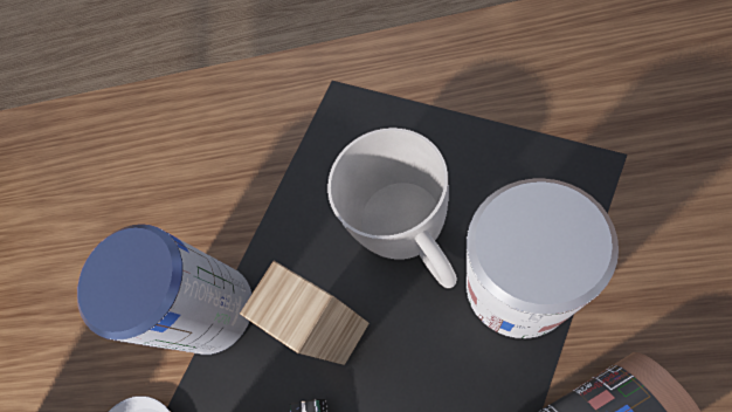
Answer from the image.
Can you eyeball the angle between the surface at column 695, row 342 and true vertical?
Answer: 90 deg.
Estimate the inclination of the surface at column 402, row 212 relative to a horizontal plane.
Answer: 0 deg.
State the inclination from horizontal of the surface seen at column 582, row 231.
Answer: 0 deg.
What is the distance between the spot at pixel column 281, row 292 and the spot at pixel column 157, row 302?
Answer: 8 cm.
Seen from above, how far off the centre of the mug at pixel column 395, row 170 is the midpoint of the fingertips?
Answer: 16 cm.
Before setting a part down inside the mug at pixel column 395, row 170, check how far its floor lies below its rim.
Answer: 7 cm.
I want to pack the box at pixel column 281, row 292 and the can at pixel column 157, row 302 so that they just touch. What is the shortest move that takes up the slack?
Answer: 4 cm.
